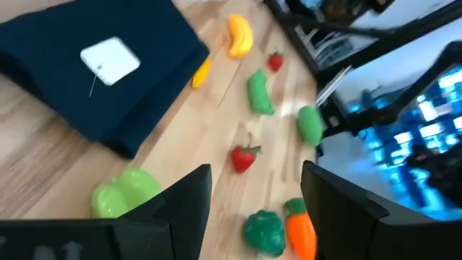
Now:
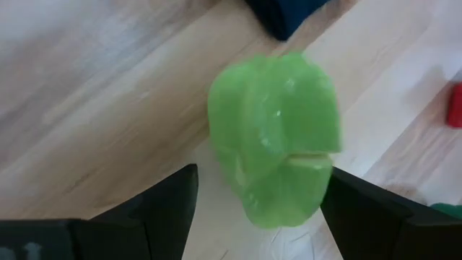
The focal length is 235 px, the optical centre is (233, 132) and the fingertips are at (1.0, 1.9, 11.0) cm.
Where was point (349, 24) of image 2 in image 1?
[166, 140]
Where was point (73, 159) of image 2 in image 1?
out of view
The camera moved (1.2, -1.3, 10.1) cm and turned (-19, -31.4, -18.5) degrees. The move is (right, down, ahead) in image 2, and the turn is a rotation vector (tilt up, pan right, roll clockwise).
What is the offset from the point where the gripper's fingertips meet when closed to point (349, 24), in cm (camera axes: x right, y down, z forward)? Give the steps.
Match in image 1: (166, 140)
Lens distortion: small
Without the rotation = (166, 140) rotated by (19, 31.4, 18.5) degrees = (312, 58)
Parallax in x = 312 − 349 = -37 px
Pixels from centre = 312 − 233 = 79 px
Depth = (focal length × move right − pixels from centre × move ahead) ÷ parallax = (235 × 1.2 − 79 × 10.1) ÷ (-37) = (282 − 797.9) ÷ (-37) = -515.9 ÷ (-37) = 13.9 cm
Right of the camera ≈ 7.0 cm
Down from the camera ≈ -6.5 cm
From the fingertips = (right, down, depth) − fingertips = (7.0, -6.5, 13.9) − (1.0, 1.9, 11.0) = (6.0, -8.4, 2.9) cm
Is that point where the fingertips would close? no
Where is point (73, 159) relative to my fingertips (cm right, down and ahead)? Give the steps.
Match in image 1: out of view, so can't triangulate
Estimated depth ≈ 9.5 cm
Right of the camera = (x − centre x) × depth ÷ focal length = (73 − 233) × 9.5 ÷ 235 = -6.5 cm
Down from the camera = (y − centre y) × depth ÷ focal length = (159 − 132) × 9.5 ÷ 235 = 1.1 cm
From the fingertips = (right, down, depth) − fingertips = (-6.5, 1.1, 9.5) − (1.0, 1.9, 11.0) = (-7.5, -0.8, -1.5) cm
Is that point where the fingertips would close? no
